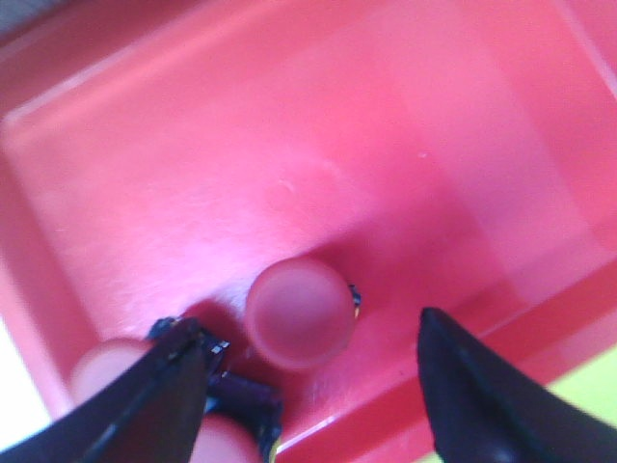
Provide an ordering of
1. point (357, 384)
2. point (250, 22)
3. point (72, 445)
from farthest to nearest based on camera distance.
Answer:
point (250, 22) → point (357, 384) → point (72, 445)

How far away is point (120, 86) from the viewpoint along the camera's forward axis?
0.820 ft

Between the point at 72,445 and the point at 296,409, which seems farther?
the point at 296,409

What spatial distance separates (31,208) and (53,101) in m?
0.057

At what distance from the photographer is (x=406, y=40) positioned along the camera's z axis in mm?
246

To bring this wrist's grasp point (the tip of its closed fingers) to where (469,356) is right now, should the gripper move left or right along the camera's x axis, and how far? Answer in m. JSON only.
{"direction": "right", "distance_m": 0.027}

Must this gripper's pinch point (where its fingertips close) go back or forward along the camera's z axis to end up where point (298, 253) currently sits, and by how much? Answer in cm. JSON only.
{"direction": "forward", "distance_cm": 12.1}

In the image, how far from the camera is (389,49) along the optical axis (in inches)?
9.70

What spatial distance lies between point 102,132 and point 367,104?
0.139 metres

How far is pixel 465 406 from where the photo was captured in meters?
0.085

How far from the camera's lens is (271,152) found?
0.799 feet

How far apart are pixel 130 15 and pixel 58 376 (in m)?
0.170

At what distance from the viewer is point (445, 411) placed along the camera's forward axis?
0.311 ft

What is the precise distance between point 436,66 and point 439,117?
0.027 metres

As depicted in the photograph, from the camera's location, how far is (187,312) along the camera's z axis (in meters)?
0.236

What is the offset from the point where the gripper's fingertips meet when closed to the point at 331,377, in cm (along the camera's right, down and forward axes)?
(0.9, 4.5, 11.5)

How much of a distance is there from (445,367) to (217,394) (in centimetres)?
13.1

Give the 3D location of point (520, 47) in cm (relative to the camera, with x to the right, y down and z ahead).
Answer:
(10.9, -8.8, 24.3)

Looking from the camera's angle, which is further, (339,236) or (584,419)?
(339,236)

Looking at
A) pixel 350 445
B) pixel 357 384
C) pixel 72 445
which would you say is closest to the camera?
pixel 72 445

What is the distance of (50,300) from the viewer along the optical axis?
22.5 centimetres

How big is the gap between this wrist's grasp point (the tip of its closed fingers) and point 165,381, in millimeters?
42

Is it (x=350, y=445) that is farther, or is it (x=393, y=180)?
(x=393, y=180)

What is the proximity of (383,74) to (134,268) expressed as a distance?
0.526 ft

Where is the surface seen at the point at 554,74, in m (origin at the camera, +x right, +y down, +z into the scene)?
(0.125, -0.073, 0.241)

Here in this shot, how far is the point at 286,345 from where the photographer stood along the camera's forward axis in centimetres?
15.8

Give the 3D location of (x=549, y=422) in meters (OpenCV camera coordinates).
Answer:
(0.035, 0.029, 0.068)
